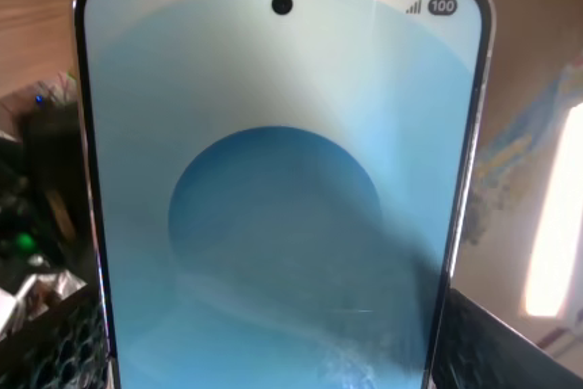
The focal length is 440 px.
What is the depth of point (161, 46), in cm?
7.1
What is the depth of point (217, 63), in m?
0.072
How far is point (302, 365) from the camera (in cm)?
9.2
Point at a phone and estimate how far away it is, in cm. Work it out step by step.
Location: (282, 83)
Edges: (89, 180), (465, 180)
Apparent size = 465 − 89 = 376 px
Actual size ≈ 6.7 cm
Depth = focal length × actual size / apparent size = 440 × 6.7 / 376 = 7.8 cm
